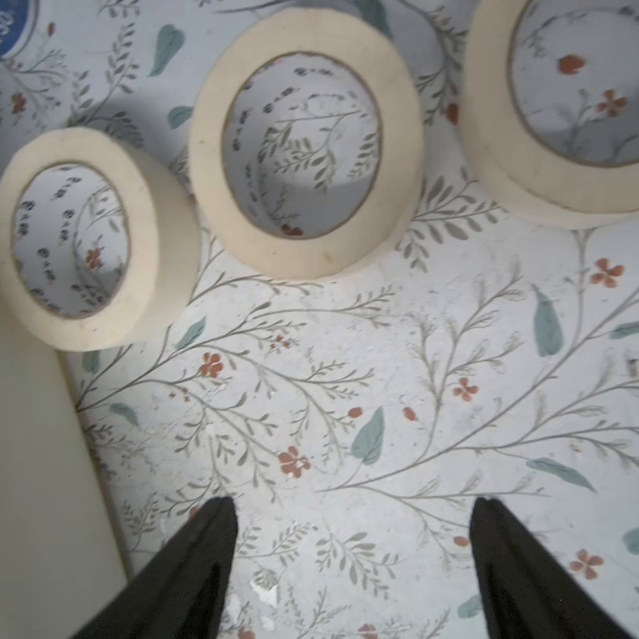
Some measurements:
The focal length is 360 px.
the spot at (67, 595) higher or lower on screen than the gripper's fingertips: lower
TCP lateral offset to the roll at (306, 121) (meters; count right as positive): -0.03
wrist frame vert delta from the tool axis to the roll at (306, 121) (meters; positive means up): +0.09
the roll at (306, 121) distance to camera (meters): 0.21
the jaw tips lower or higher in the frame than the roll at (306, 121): lower
